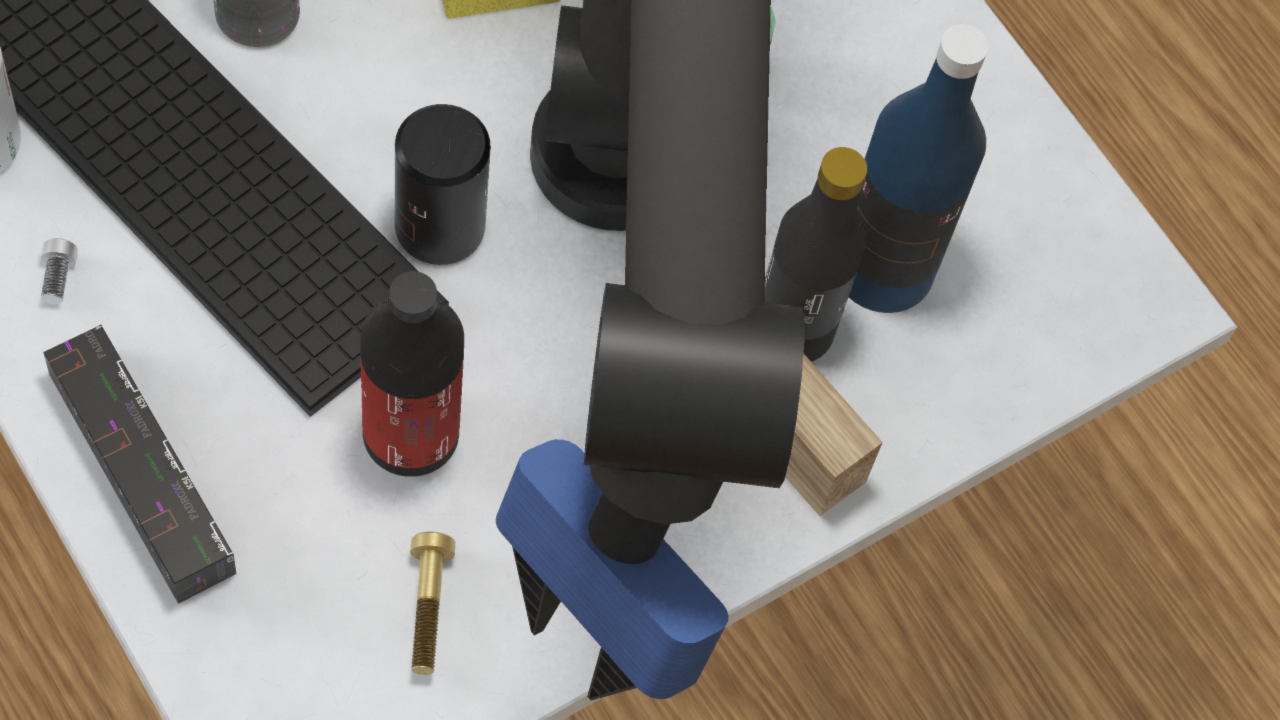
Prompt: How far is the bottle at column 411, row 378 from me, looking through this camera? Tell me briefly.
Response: Maybe 1.66 m.

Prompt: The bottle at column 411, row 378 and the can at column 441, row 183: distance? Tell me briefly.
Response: ~0.17 m

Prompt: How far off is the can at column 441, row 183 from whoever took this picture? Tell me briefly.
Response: It's about 1.77 m away.

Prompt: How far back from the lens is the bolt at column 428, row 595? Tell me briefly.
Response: 1.74 m from the camera.

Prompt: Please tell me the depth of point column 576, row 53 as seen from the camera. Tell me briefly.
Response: About 1.78 m from the camera.

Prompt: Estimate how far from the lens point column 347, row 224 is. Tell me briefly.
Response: Roughly 1.86 m from the viewpoint.

